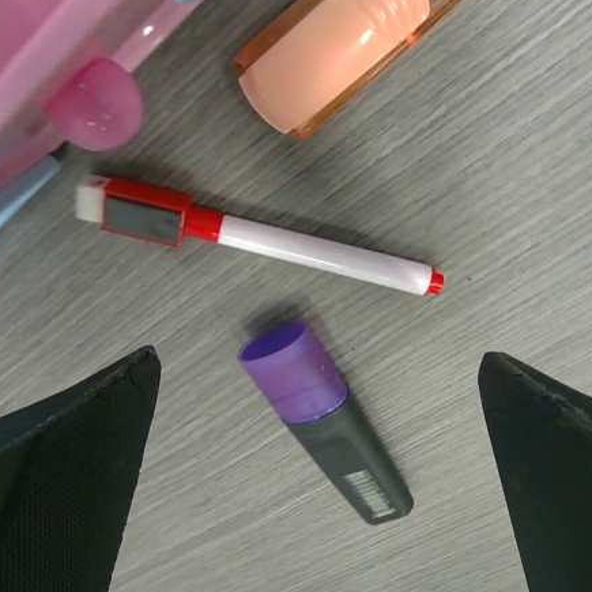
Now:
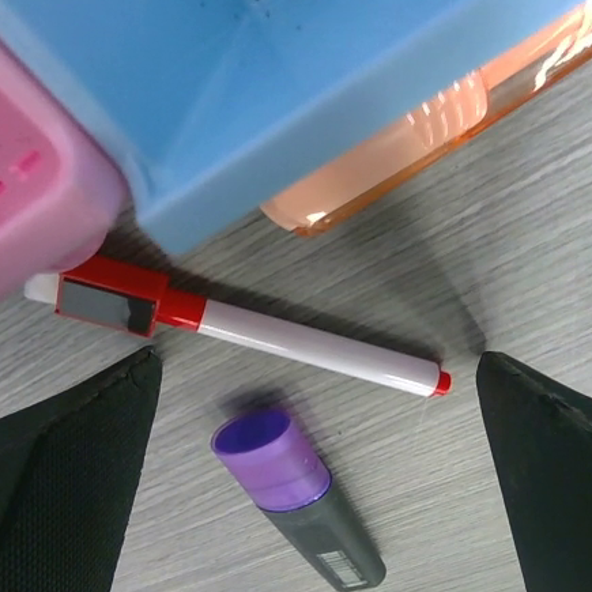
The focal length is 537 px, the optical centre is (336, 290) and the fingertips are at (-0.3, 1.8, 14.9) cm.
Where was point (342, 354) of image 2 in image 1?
[348, 261]
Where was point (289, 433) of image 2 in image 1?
[304, 338]
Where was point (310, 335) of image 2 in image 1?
[318, 244]
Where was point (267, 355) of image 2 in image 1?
[282, 267]
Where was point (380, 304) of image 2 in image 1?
[374, 210]
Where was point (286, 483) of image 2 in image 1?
[305, 391]
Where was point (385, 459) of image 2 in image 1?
[399, 376]
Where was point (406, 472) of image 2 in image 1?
[420, 390]
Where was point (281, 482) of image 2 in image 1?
[300, 390]
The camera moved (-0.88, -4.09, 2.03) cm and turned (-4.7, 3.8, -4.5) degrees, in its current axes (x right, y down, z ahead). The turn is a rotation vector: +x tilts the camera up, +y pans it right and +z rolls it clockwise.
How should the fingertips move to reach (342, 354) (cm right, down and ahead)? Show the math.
Same point in image 1: (348, 261)
Lens distortion: small
With the camera's turn undone = (348, 261) rotated by (4.7, -3.8, 4.5) degrees = (316, 216)
Disparity in y = 216 − 354 = -138 px
Pixels from centre = 216 − 290 = -74 px
Depth = (focal length × move down − pixels from centre × move ahead) ÷ disparity = (537 × (-4.09) − (-74) × 2.03) ÷ (-138) = (-2196.33 − (-150.22)) ÷ (-138) = -2046.11 ÷ (-138) = 14.8 cm
Right of the camera = (x − centre x) × depth ÷ focal length = (342 − 336) × 14.8 ÷ 537 = 0.2 cm
Down from the camera = (y − centre y) × depth ÷ focal length = (354 − 290) × 14.8 ÷ 537 = 1.8 cm
From the fingertips = (right, down, depth) − fingertips = (0.2, 1.8, 14.8) − (-0.3, 1.8, 14.9) = (0.5, 0.0, -0.1) cm
Between the fingers? yes
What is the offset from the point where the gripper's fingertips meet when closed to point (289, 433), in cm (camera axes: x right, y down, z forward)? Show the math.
Same point in image 1: (304, 338)
Lens distortion: small
With the camera's turn undone = (304, 338) rotated by (4.7, -3.8, 4.5) degrees = (266, 290)
Disparity in y = 290 − 433 = -143 px
Pixels from centre = 290 − 290 = 0 px
Depth = (focal length × move down − pixels from centre × move ahead) ÷ disparity = (537 × (-4.09) − 0 × 2.03) ÷ (-143) = (-2196.33 − 0) ÷ (-143) = -2196.33 ÷ (-143) = 15.4 cm
Right of the camera = (x − centre x) × depth ÷ focal length = (289 − 336) × 15.4 ÷ 537 = -1.3 cm
Down from the camera = (y − centre y) × depth ÷ focal length = (433 − 290) × 15.4 ÷ 537 = 4.1 cm
From the fingertips = (right, down, depth) − fingertips = (-1.3, 4.1, 15.4) − (-0.3, 1.8, 14.9) = (-1.0, 2.3, 0.5) cm
Between the fingers? no
